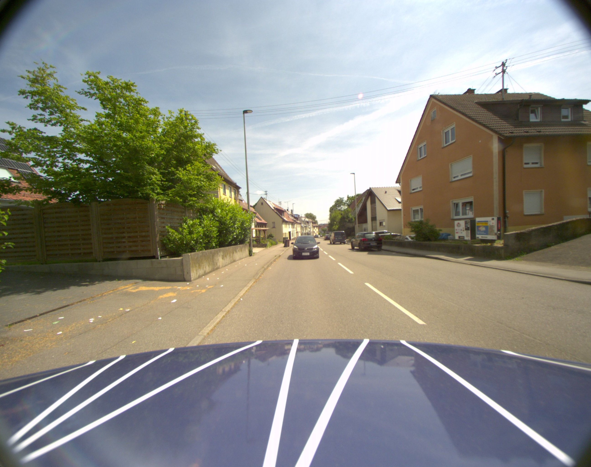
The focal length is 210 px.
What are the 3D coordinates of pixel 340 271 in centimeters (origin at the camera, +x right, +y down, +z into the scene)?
(191, 154, 904)

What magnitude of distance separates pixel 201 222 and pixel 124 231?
9.73ft

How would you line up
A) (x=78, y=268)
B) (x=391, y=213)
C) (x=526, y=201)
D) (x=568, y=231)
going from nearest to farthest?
(x=78, y=268) → (x=568, y=231) → (x=526, y=201) → (x=391, y=213)

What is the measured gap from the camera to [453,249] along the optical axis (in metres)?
11.7

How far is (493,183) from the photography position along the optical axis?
12555mm

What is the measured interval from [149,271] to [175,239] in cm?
144

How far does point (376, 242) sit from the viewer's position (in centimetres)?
1682

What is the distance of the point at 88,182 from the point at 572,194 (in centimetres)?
2429

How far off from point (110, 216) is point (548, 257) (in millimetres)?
16212

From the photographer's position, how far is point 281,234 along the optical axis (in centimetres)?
4158

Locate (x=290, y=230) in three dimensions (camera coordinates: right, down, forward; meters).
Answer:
(-1.49, -1.28, 52.84)

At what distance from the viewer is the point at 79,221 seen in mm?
6797

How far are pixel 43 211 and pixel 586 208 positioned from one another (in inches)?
1054

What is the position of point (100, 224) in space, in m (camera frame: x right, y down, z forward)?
(-6.38, -0.35, 6.75)

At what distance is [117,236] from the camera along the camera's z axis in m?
6.74

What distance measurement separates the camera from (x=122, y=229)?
6.72 meters

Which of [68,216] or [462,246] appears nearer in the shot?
[68,216]

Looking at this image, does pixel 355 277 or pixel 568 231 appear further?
pixel 568 231

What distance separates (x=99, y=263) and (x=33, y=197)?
8.52 ft

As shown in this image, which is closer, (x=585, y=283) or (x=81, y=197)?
(x=585, y=283)

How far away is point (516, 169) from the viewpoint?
12292 mm

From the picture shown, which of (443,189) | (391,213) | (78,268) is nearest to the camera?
(78,268)

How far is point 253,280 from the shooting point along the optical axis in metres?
7.49
